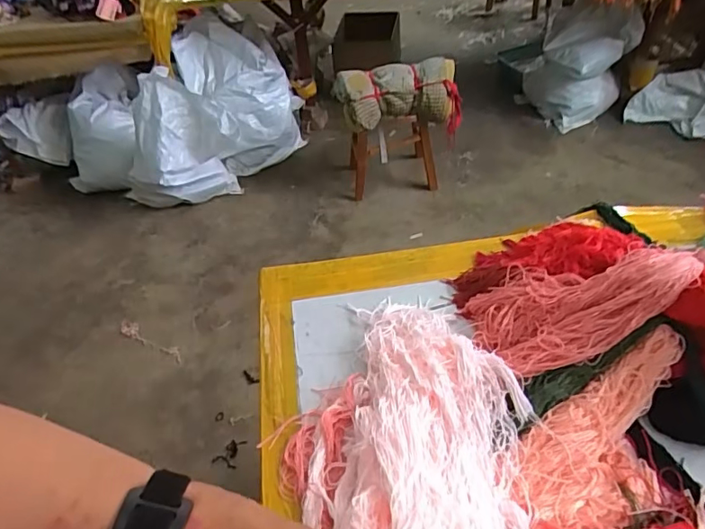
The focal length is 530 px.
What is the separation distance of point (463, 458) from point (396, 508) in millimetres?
112

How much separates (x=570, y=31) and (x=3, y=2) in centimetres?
228.2

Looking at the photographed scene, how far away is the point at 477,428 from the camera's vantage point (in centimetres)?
59.8

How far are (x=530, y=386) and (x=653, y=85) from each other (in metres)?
2.214

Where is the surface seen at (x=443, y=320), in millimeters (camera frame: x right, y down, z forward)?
(128, 79, 741)

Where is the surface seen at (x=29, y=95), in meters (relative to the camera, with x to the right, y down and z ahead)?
(-1.382, -0.721, 2.255)

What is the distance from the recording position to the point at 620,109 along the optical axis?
7.769 ft

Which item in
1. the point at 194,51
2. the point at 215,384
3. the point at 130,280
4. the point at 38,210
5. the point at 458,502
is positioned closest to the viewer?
the point at 458,502

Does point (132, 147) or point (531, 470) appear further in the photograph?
point (132, 147)

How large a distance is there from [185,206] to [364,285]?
146.9 centimetres

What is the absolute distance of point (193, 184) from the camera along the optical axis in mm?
1977

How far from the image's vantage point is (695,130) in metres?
2.217

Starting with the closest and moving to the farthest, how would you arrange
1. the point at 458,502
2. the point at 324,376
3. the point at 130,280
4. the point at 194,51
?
the point at 458,502 → the point at 324,376 → the point at 130,280 → the point at 194,51

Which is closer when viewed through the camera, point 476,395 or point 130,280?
point 476,395

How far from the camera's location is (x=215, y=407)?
1422 mm

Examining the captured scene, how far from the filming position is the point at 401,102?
5.769 ft

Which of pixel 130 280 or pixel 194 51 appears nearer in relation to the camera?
pixel 130 280

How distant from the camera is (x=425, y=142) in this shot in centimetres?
200.3

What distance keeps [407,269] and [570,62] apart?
1.867m

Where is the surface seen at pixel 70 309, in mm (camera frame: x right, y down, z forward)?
(-942, 149, 1763)

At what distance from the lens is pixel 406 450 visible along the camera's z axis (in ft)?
1.843

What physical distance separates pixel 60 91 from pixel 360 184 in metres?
1.420

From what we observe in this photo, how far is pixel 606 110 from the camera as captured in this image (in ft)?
7.651
